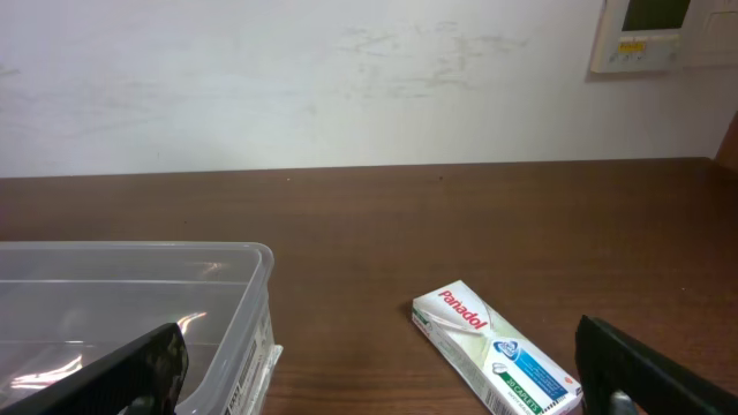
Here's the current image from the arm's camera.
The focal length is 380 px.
Which way across the photo must the white Panadol box seen at x=516, y=379 be dragged so that it reaches the container seen at x=90, y=293? Answer right or left.
left
Ignoring left and right, is the container seen at x=90, y=293 up or down from the white Panadol box seen at x=516, y=379 in the picture?
up
